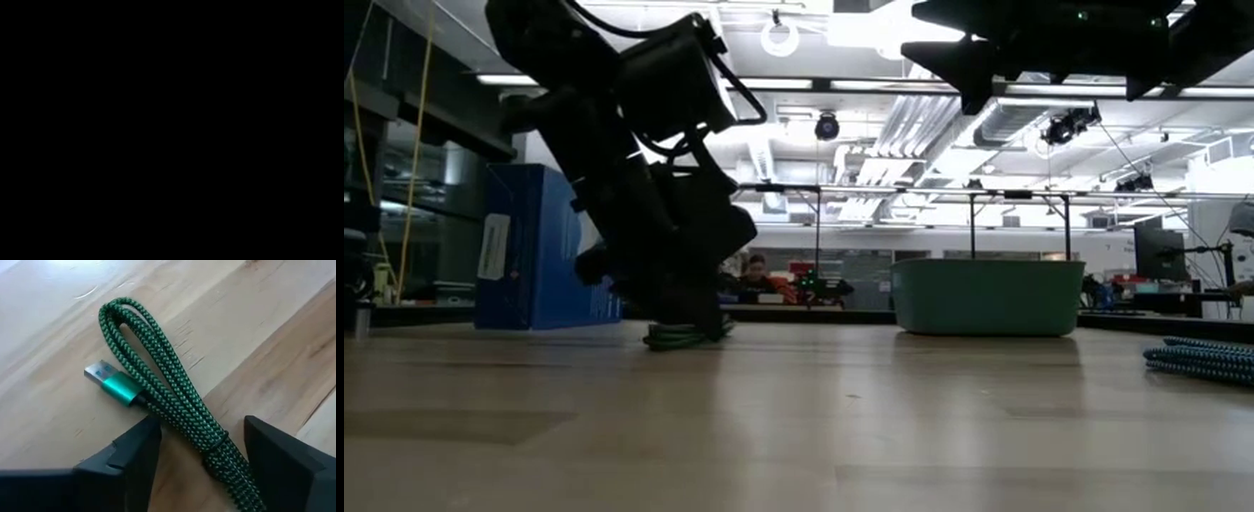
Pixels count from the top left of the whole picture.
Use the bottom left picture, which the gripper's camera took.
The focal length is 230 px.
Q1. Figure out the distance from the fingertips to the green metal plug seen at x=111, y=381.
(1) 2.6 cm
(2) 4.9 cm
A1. 2

